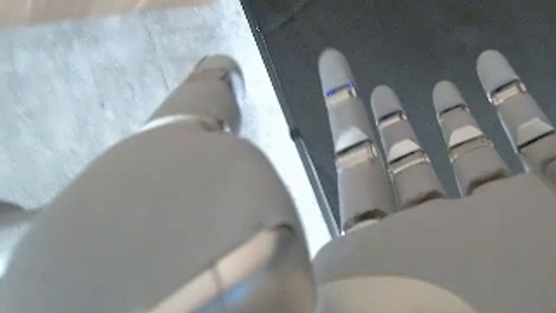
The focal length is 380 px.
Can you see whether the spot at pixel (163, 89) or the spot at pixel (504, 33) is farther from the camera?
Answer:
The spot at pixel (163, 89).
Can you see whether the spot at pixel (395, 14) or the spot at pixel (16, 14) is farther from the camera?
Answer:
The spot at pixel (16, 14).
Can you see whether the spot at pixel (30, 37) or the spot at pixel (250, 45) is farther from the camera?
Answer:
The spot at pixel (250, 45).
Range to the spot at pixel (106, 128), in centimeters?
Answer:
83.4 centimetres.
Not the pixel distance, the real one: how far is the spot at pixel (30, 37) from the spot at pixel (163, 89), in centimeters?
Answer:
22.3 centimetres.
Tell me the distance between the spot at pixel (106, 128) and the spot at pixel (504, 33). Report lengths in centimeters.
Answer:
72.8 centimetres.
